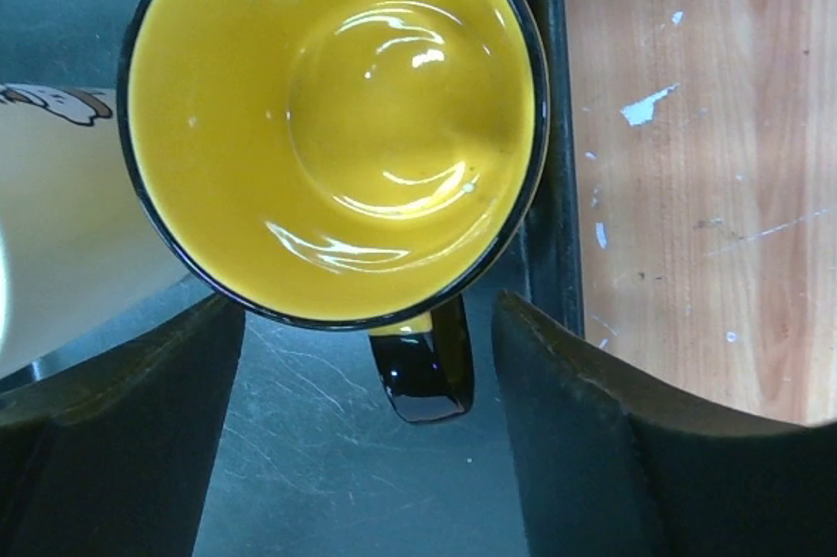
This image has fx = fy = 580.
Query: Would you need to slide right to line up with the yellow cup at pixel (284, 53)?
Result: no
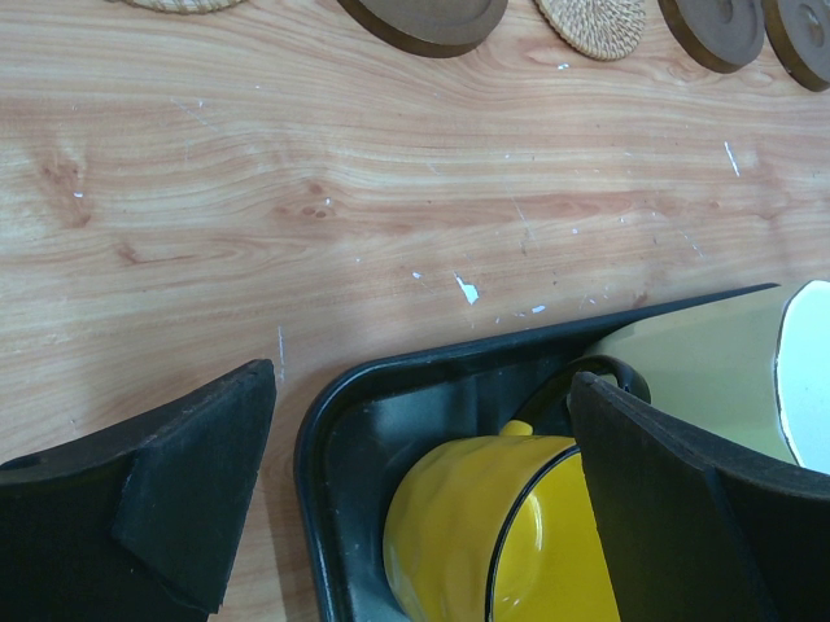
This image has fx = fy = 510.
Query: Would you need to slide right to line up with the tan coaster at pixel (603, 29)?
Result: yes
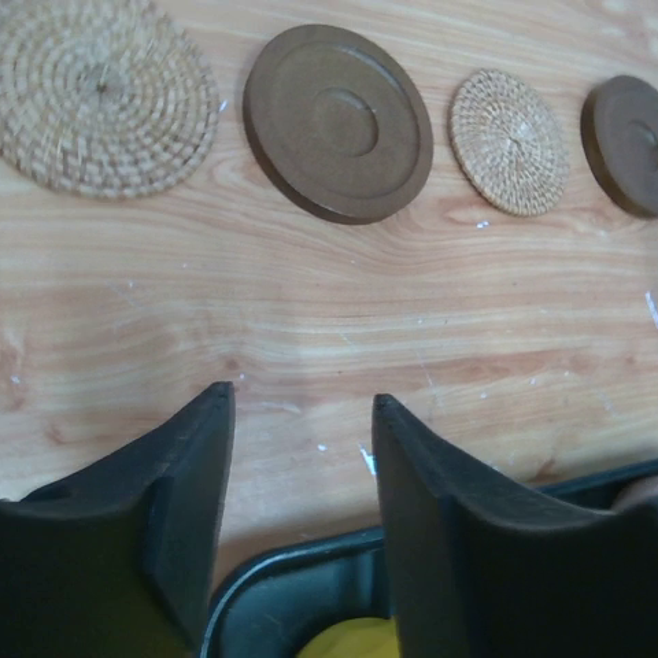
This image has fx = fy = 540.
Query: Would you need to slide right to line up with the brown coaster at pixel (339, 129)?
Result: yes
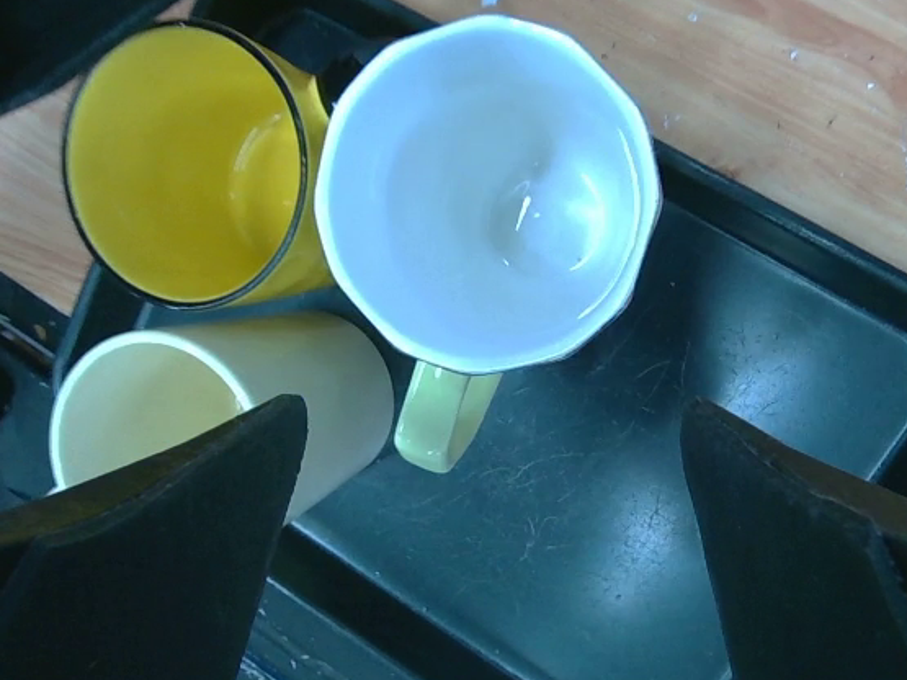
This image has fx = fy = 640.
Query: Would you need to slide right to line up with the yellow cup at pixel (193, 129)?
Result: no
